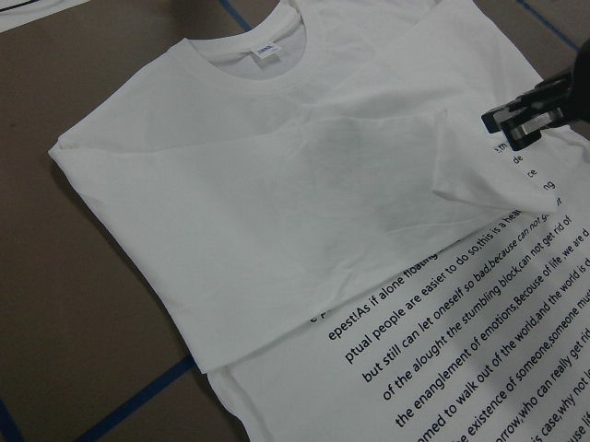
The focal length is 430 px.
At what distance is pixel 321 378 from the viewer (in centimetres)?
35.8

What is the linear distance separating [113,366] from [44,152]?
213mm

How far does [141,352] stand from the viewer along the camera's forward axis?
1.132ft

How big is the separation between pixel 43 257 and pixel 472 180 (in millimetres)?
428

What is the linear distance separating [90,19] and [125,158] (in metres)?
0.190

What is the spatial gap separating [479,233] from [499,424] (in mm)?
181

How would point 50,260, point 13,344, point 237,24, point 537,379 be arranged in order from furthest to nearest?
point 237,24 → point 537,379 → point 50,260 → point 13,344

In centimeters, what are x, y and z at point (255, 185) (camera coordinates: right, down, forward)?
(-3.9, -3.8, 42.6)

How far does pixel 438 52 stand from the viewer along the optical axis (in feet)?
1.816

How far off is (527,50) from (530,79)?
0.109m

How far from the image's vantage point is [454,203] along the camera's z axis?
454mm

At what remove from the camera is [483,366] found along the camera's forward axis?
1.269 ft

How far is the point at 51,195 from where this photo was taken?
1.268ft

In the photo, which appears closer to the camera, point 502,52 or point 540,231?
point 540,231

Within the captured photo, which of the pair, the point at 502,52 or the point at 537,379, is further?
the point at 502,52

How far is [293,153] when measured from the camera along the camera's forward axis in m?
0.450

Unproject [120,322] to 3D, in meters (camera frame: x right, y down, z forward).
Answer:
(-0.143, 0.081, 0.351)

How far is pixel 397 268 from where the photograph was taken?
410 mm

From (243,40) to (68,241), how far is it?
0.300m

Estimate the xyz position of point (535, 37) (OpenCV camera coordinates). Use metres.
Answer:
(0.341, -0.265, 0.607)

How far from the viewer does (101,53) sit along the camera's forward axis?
18.22 inches

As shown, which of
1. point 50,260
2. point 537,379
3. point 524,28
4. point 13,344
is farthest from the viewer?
point 524,28

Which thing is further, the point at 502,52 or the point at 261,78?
the point at 502,52
